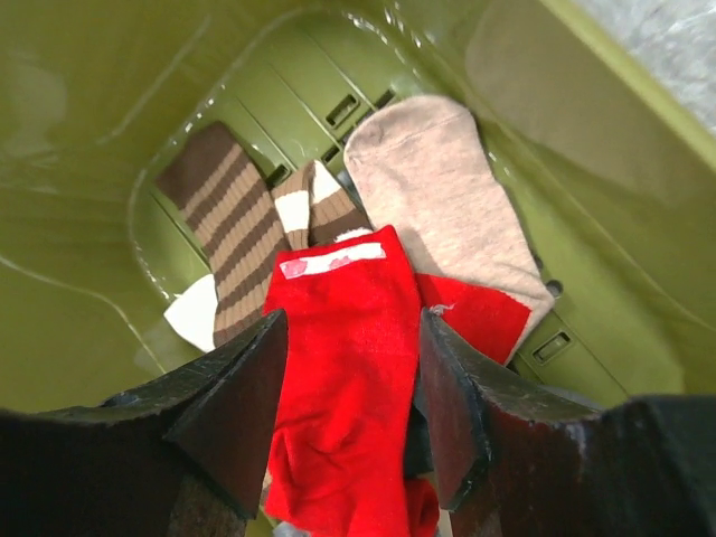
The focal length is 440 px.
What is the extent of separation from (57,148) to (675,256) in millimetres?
317

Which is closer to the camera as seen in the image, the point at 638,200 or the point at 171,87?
the point at 638,200

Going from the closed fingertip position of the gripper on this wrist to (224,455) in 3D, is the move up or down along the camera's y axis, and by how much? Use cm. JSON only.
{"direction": "down", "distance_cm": 1.8}

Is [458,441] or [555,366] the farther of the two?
[555,366]

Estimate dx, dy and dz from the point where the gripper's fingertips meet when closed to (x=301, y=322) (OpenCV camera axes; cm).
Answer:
(-2.8, 1.1, 7.8)

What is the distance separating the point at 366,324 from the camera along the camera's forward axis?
21.6 centimetres

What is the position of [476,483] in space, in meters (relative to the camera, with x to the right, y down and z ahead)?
(0.017, 0.034, 0.068)

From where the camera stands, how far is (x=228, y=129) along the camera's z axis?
298mm

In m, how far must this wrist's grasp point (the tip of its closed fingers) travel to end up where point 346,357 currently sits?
0.072

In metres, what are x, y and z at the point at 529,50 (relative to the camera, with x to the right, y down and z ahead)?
(0.053, -0.070, 0.141)

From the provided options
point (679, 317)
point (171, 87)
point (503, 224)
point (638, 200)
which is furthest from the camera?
point (171, 87)

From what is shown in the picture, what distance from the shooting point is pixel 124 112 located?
26.6 cm

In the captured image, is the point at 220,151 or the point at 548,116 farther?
the point at 220,151

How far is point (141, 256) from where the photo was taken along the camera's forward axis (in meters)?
0.323

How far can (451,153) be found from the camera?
0.825 feet

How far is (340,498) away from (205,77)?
262 mm

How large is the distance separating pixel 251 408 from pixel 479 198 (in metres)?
0.185

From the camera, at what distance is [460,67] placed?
8.38 inches

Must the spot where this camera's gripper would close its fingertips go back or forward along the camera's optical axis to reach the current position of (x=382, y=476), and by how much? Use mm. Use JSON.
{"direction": "forward", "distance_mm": 61}

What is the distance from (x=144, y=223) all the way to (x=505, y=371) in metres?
0.305

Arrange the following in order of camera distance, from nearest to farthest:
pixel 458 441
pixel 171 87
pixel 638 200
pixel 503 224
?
pixel 458 441, pixel 638 200, pixel 503 224, pixel 171 87

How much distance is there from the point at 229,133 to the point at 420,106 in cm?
13.0

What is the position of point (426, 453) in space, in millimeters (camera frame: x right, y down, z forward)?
(31, 98, 228)

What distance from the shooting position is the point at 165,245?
32.0 cm

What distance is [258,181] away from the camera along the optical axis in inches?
10.84

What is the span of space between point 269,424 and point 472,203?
0.564 feet

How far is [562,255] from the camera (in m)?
0.252
